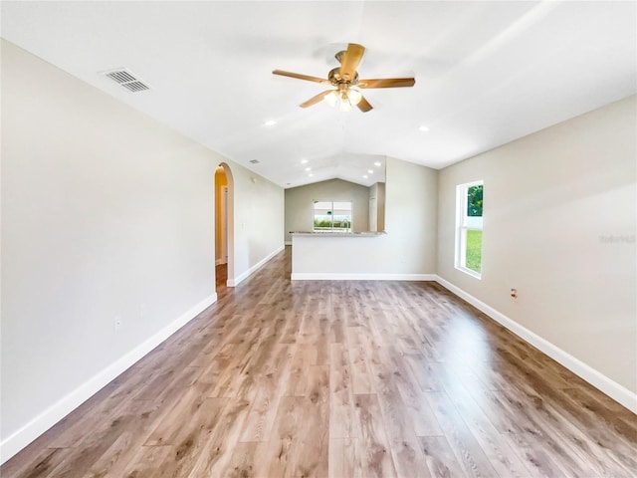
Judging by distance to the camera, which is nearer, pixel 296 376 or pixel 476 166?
pixel 296 376

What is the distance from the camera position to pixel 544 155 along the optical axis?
9.72 feet

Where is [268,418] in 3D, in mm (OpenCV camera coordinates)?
(-328, 1173, 1980)

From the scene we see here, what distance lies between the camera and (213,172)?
4414mm

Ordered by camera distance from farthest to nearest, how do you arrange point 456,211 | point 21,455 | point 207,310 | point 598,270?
point 456,211 → point 207,310 → point 598,270 → point 21,455

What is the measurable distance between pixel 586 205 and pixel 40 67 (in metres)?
3.97

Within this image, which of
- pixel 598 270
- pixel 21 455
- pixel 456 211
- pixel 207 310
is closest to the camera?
pixel 21 455

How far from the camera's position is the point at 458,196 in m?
5.13

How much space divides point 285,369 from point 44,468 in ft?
5.06

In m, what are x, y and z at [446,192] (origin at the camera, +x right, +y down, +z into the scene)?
(2.34, -0.85, 5.55)

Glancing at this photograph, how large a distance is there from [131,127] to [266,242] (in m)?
5.81

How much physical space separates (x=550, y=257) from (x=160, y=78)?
12.1 ft

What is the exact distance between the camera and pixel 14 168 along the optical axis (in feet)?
5.42

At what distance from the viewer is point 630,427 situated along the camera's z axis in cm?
190

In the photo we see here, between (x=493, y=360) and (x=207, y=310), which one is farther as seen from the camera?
(x=207, y=310)

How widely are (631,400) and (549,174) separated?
1.91 m

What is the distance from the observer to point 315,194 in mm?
11742

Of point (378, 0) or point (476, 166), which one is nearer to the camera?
point (378, 0)

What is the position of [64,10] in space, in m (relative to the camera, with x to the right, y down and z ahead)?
(-1.24, -1.12, 1.48)

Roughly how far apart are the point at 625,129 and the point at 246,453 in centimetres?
331

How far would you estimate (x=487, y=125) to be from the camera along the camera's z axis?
3246 mm

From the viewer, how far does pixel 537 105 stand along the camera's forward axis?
2.55m

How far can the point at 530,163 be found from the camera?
10.5ft
